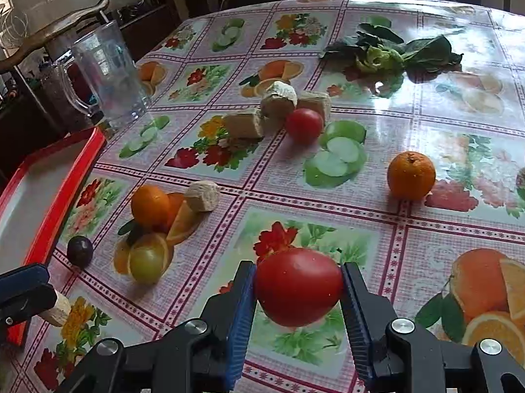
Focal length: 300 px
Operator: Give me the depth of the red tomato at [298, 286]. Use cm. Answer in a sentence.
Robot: The z-distance from the camera to the red tomato at [298, 286] is 10.2cm.
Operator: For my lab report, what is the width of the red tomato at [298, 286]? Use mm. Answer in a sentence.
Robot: The span of the red tomato at [298, 286] from edge to edge is 32mm.
